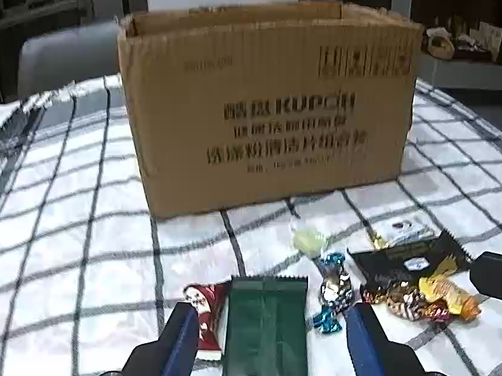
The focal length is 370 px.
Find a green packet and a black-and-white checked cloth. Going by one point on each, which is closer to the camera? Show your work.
Green packet: pixel (264, 355), depth ≈ 19.8 cm
Black-and-white checked cloth: pixel (55, 270), depth ≈ 25.8 cm
Compare the depths: 19.8 < 25.8
Closer: green packet
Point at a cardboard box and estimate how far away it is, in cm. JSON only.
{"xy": [268, 100], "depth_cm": 25.9}
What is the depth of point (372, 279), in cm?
23.8
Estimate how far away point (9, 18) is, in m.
2.413
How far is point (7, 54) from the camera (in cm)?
254.5
